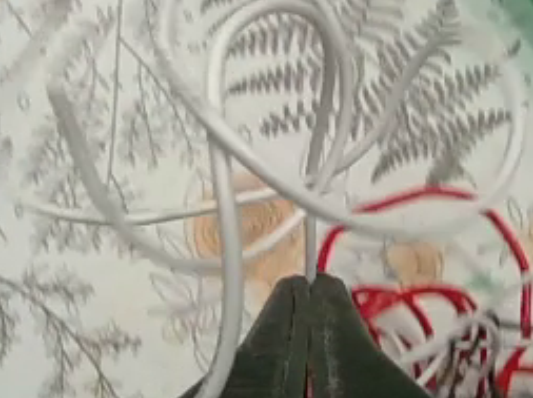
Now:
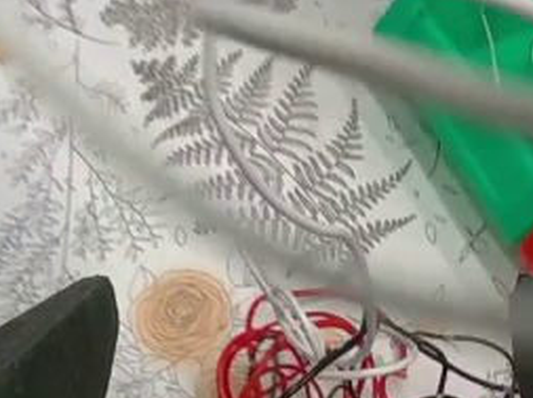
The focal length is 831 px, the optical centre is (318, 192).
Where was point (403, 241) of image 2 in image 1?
[512, 135]
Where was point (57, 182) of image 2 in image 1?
[103, 79]
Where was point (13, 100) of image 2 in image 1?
out of view
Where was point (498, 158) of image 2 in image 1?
out of view
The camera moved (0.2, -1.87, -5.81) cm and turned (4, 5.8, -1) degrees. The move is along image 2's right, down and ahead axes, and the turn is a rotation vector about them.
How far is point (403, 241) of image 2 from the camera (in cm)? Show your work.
Match in image 1: (512, 135)
Lens distortion: small
Corrected for the turn = (512, 135) rotated by (-4, -5.8, 1) degrees = (425, 196)
Parallax in y = 196 - 241 = -45 px
Pixels from centre = 196 - 192 = 4 px
Depth = (focal length · move down - pixels from centre · move ahead) / parallax = (831 · (-1.87) - 4 · (-5.81)) / (-45) = (-1553.97 - (-23.24)) / (-45) = -1530.73 / (-45) = 34.0 cm
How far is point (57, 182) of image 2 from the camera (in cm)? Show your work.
Match in image 1: (103, 79)
Lens distortion: small
Corrected for the turn = (103, 79) rotated by (-4, -5.8, 1) degrees = (14, 130)
Parallax in y = 130 - 182 = -52 px
Pixels from centre = 130 - 192 = -62 px
Depth = (focal length · move down - pixels from centre · move ahead) / parallax = (831 · (-1.87) - (-62) · (-5.81)) / (-52) = (-1553.97 - 360.22) / (-52) = -1914.19 / (-52) = 36.8 cm
